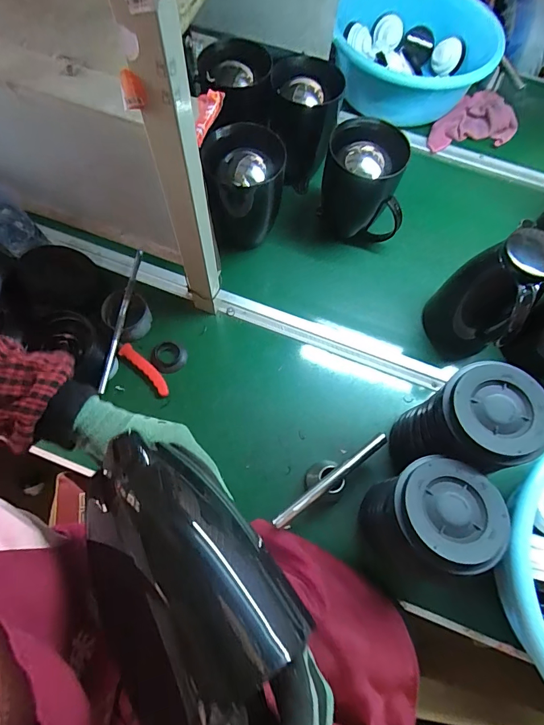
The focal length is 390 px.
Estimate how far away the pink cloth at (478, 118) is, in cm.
75.5
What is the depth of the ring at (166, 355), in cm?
66.3
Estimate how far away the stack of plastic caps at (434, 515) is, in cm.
49.9
